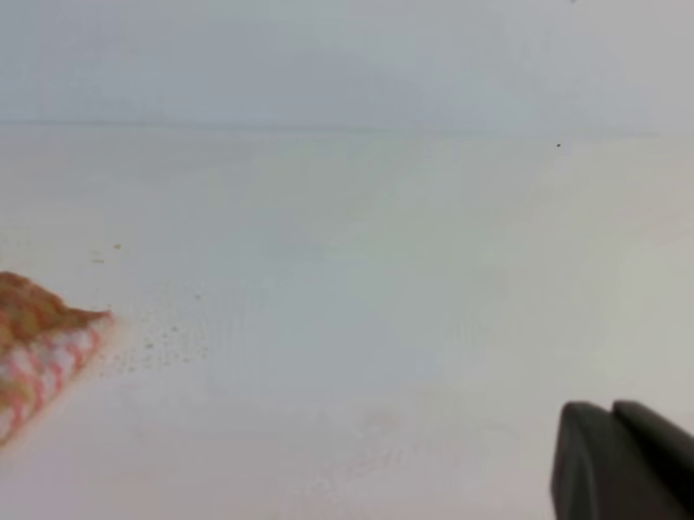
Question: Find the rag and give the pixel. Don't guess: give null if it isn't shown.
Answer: (x=39, y=346)

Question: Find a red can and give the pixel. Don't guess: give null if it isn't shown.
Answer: null

